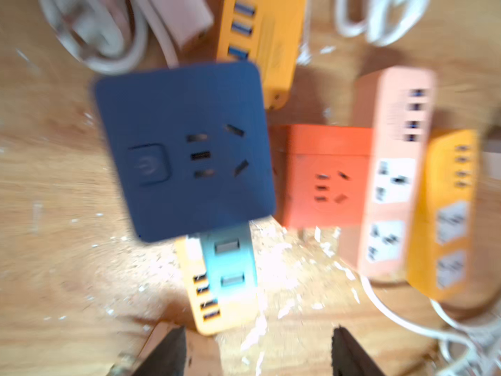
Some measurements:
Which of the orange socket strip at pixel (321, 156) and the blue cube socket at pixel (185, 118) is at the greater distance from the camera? The orange socket strip, by depth.
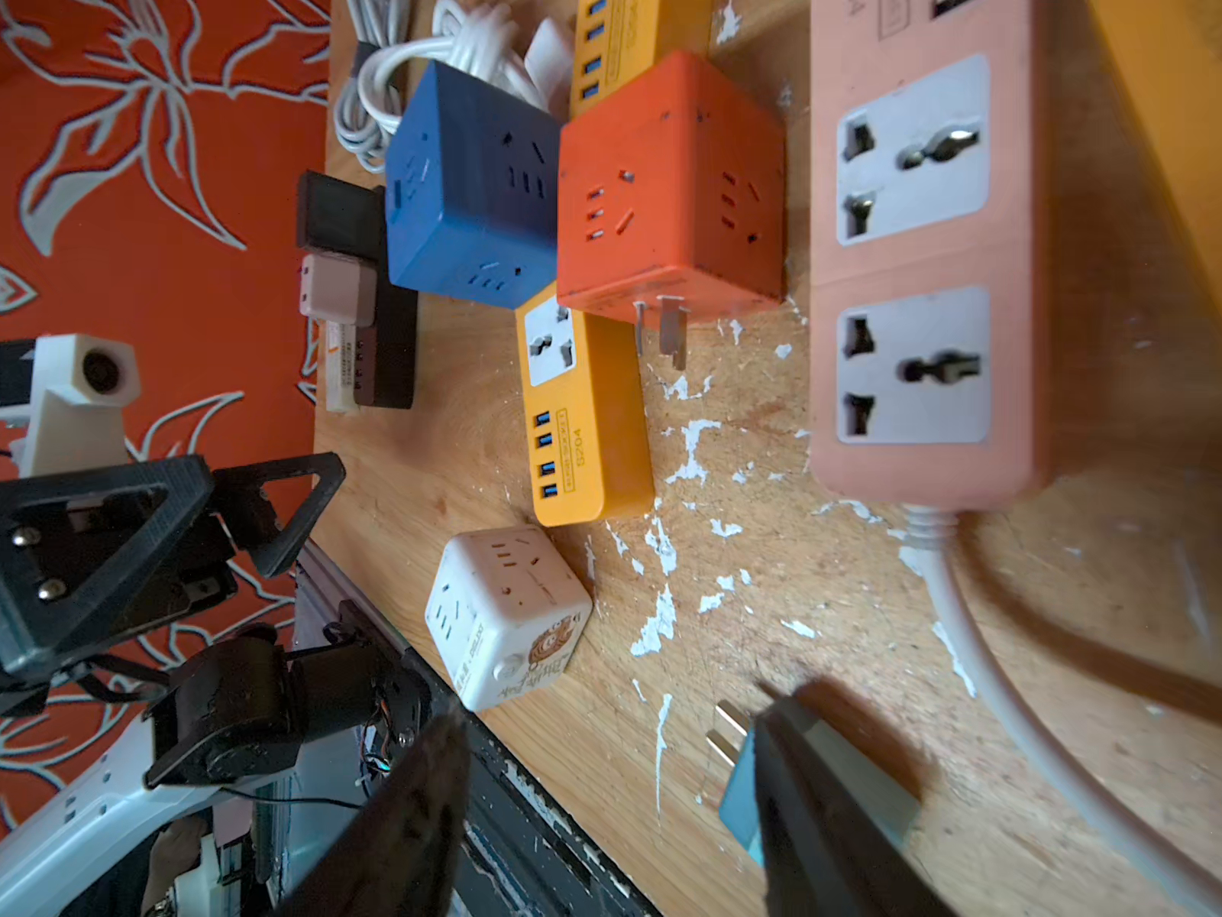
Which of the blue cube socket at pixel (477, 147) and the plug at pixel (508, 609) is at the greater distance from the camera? The plug, by depth.
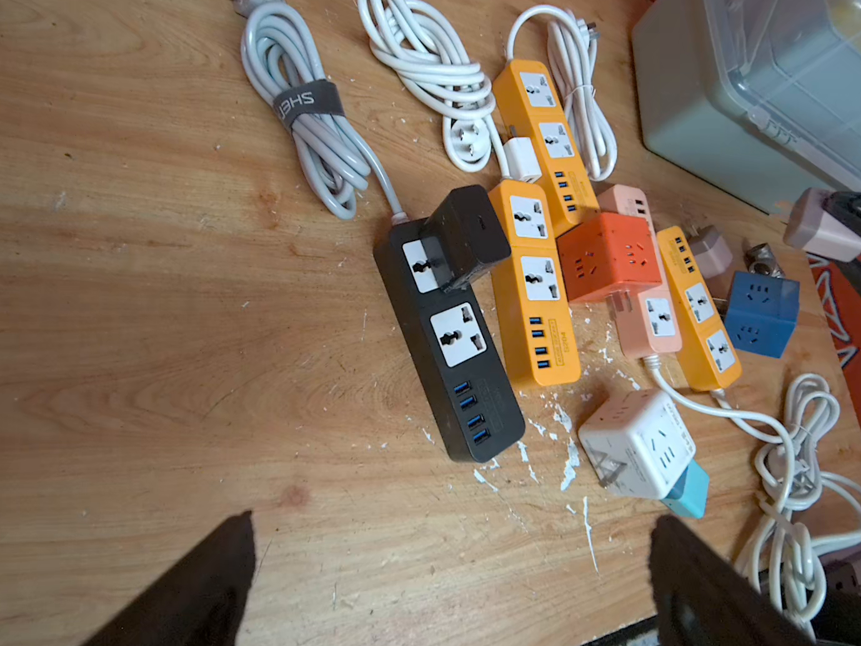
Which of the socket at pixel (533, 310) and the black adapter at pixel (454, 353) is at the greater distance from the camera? The socket, by depth.
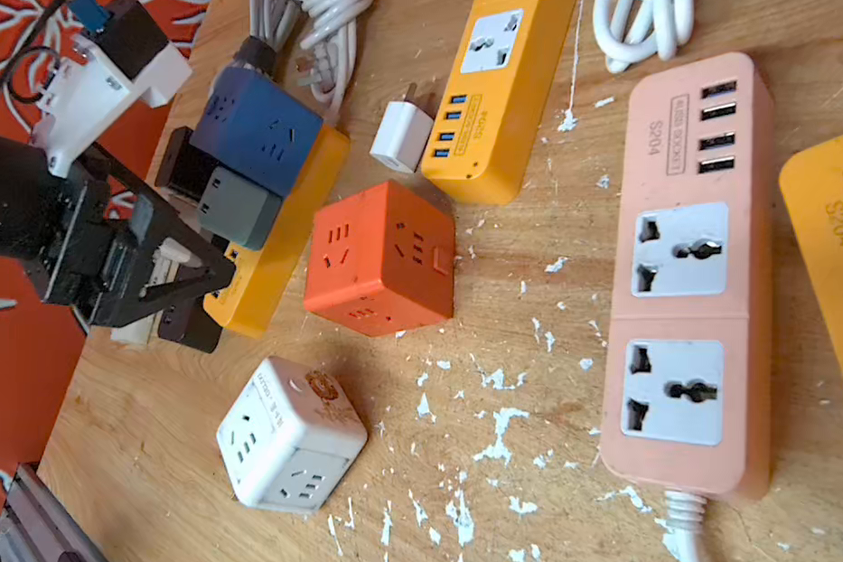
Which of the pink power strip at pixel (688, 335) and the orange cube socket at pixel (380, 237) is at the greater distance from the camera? The orange cube socket, by depth.
